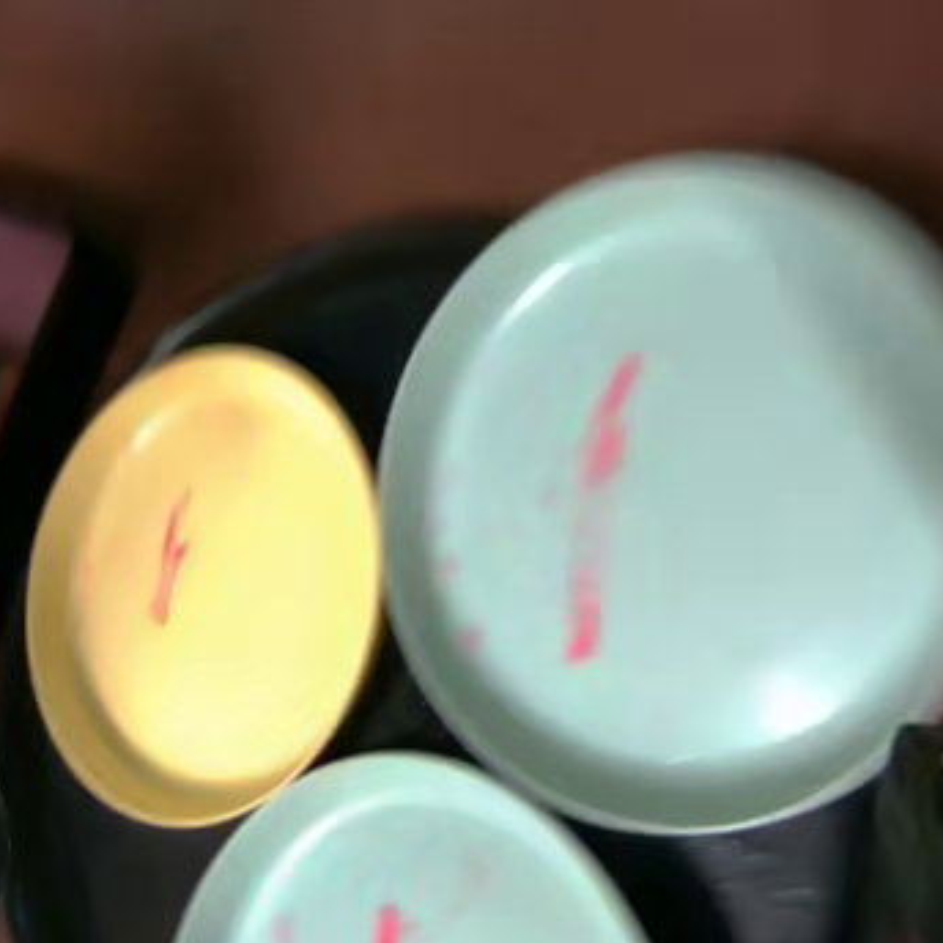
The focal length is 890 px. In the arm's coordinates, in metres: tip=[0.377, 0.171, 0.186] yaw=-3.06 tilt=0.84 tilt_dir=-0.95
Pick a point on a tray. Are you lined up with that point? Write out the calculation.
Tray: at (744, 900)
Where the gripper would land if lowered vertically: (737, 764)
Gap right in the image ≈ -0.005 m
Gap up in the image ≈ -0.038 m
Image right, in the arm's axes = (cos(yaw), sin(yaw)) = (cos(-3.06), sin(-3.06)) = (-0.997, -0.082)
Image up, in the arm's axes = (-sin(yaw), cos(yaw)) = (0.082, -0.997)
Move = gap right · image right + gap up · image up = -0.005 · (-0.997, -0.082) + (-0.038) · (0.082, -0.997) = (0.002, 0.038) m
Goal = tip + move = (0.377, 0.171) + (0.002, 0.038) = (0.379, 0.209) m
Distance to move = √(0.002² + 0.038²) = 0.038 m
Lined up (within 0.02 m)? 0.038 ≥ 0.02, so no
